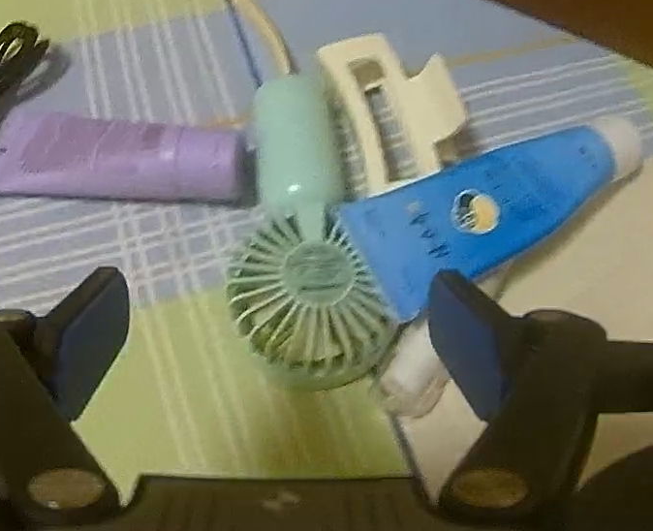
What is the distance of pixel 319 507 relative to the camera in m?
0.065

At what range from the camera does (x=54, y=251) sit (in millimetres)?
278

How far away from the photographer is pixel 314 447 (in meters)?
0.254

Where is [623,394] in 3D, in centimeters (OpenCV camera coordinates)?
(4.1, 1.9, 9.4)

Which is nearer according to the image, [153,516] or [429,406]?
[153,516]

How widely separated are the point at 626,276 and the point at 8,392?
0.859ft

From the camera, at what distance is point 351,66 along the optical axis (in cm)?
29.2

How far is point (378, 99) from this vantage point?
0.298 metres

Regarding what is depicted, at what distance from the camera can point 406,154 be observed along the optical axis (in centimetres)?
28.9

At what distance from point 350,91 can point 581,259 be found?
0.390 ft

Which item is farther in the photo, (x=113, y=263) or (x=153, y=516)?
(x=113, y=263)

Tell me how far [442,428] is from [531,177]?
0.100 meters

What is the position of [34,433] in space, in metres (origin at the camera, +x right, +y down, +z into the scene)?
(-0.031, 0.020, 0.074)

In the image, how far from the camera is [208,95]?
1.039ft

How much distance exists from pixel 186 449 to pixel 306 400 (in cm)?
4.6

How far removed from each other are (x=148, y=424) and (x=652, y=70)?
28.7 cm

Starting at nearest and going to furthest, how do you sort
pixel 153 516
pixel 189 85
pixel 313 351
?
1. pixel 153 516
2. pixel 313 351
3. pixel 189 85

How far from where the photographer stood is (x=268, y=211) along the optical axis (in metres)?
0.274

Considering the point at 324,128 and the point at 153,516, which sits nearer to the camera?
the point at 153,516

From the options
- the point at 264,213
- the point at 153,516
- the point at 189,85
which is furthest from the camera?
the point at 189,85

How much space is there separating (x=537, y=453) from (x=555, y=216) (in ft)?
0.670

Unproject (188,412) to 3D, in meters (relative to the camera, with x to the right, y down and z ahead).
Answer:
(-0.049, 0.054, 0.256)

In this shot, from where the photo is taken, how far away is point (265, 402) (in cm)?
26.0
